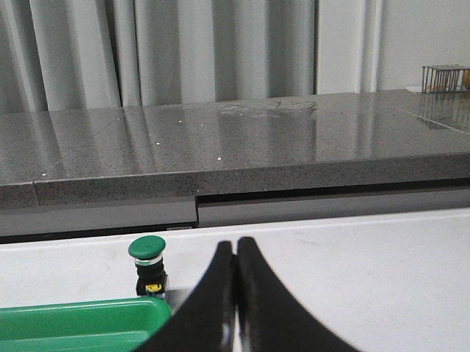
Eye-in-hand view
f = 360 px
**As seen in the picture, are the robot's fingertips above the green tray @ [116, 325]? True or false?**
True.

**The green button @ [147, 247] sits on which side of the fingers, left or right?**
Left.

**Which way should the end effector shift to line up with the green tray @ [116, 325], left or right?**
Left.

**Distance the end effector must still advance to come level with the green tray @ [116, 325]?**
7.6 inches.

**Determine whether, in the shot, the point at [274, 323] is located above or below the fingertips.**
Below.

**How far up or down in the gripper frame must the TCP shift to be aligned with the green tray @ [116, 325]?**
Down: 8.3 inches.

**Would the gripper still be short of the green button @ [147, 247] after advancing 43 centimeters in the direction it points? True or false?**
False.

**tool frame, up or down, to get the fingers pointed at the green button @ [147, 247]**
Down.

